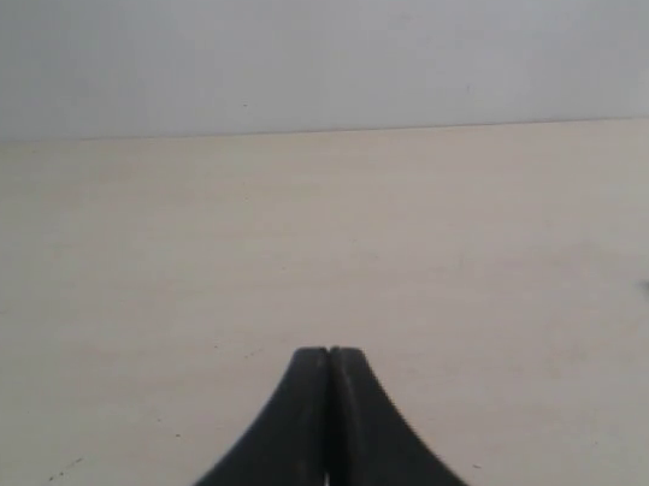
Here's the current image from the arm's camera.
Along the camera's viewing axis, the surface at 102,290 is 17.3 inches out.
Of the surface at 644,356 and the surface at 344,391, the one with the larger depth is the surface at 644,356.
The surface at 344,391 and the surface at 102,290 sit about 15.0 inches from each other.
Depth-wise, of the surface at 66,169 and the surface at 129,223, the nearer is the surface at 129,223.
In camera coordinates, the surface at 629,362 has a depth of 14.3 inches.
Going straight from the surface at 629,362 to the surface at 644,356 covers 0.5 inches.
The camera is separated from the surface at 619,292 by 16.4 inches.
